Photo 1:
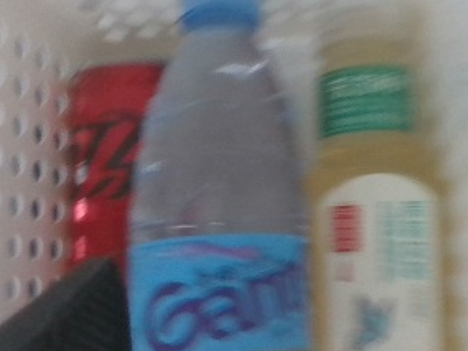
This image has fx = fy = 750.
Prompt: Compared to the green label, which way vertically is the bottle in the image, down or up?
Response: Down

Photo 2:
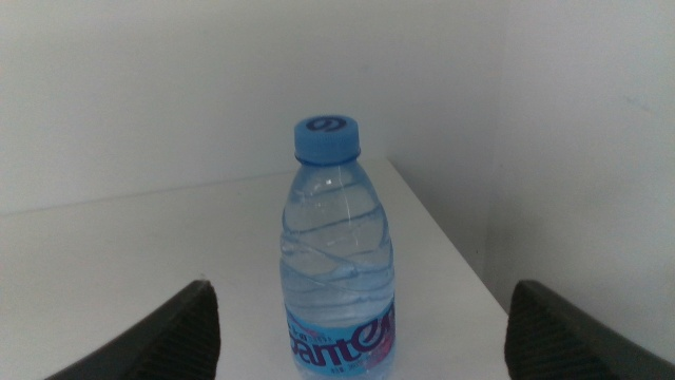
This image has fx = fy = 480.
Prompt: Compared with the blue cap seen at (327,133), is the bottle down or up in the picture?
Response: Down

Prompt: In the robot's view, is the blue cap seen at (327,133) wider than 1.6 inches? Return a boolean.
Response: False

